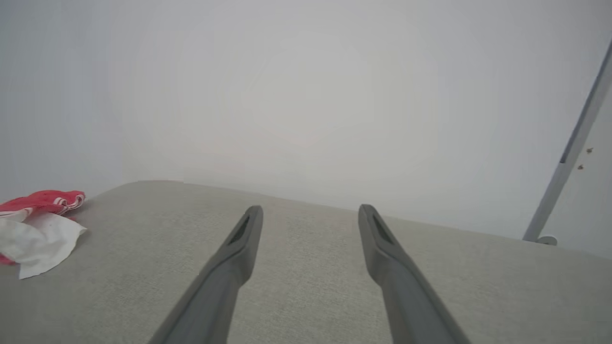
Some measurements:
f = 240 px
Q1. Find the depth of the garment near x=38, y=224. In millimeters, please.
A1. 343 mm, roughly.

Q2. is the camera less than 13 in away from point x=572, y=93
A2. no

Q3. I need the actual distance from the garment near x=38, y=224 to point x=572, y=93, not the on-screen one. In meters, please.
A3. About 0.934 m, straight-line.

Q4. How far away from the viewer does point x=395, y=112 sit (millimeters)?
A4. I'd say 520 mm.

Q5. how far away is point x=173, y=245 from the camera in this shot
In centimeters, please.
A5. Close to 36.1 cm.

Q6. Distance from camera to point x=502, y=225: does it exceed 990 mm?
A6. no

